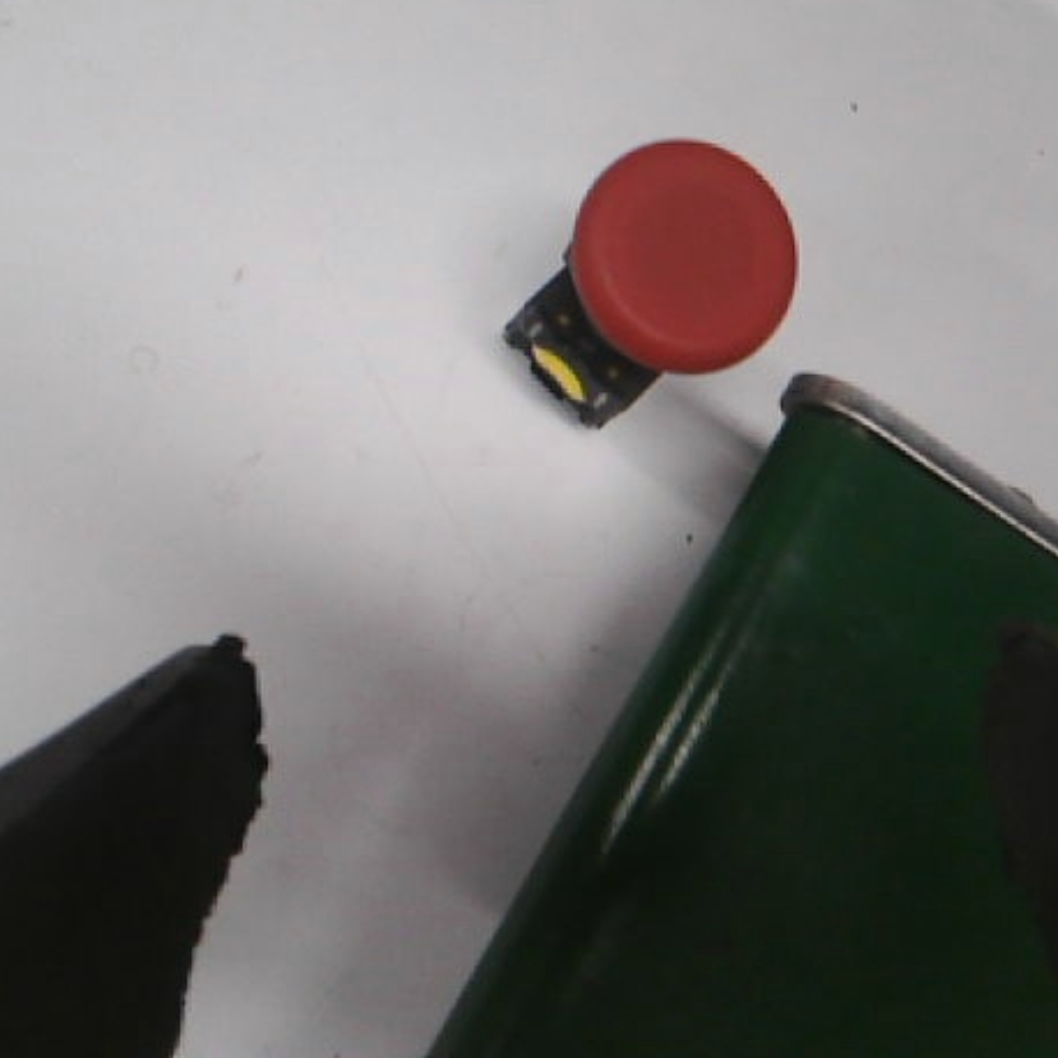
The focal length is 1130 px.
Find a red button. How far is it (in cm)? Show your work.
Location: (682, 262)
Opposite edges: (682, 142), (682, 370)
Apparent span = 370 - 142 = 228 px
Physical span: about 3.8 cm
Distance from the camera = focal length * physical span / apparent span = 1130 * 3.8 / 228 = 18.8 cm
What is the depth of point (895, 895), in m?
0.190
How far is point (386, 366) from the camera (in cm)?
24.7
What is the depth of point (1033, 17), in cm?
29.4
